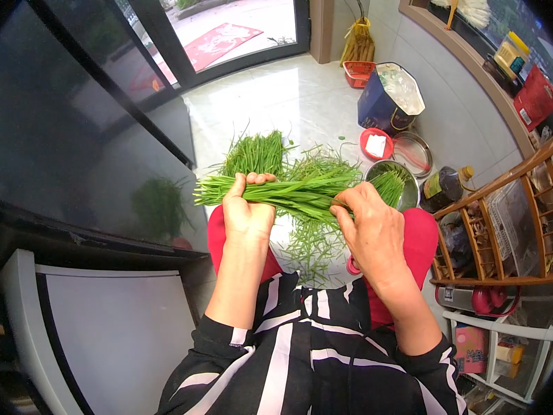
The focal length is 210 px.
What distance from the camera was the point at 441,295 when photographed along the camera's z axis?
0.711m

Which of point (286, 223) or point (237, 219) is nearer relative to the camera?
point (237, 219)

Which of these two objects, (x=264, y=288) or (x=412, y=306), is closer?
(x=412, y=306)

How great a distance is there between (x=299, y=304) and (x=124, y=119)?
4.514 ft

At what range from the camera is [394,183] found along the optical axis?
0.850m

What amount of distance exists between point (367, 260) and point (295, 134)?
0.909 m

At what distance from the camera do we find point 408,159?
0.925 meters

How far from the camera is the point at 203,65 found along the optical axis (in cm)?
126.7

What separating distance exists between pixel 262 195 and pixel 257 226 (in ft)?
0.173

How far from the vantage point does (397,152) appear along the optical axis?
0.941 metres

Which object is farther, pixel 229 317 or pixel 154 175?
pixel 154 175

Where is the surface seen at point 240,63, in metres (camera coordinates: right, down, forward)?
(-0.230, -0.936, 1.145)

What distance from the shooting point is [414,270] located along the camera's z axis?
1.300ft

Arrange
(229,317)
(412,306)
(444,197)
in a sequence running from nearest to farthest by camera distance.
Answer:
(412,306) → (229,317) → (444,197)

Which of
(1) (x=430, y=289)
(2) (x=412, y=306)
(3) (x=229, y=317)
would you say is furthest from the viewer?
(1) (x=430, y=289)

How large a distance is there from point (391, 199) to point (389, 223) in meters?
0.698

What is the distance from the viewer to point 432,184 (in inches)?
29.17

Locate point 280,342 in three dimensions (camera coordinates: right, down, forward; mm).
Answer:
(7, 211, 286)

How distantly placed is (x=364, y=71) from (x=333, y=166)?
2.503ft

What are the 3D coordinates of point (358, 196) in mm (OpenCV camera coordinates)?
(102, -13, 249)

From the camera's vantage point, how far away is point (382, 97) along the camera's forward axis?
2.530 ft

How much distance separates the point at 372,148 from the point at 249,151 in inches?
23.49

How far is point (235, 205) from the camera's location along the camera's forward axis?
11.74 inches
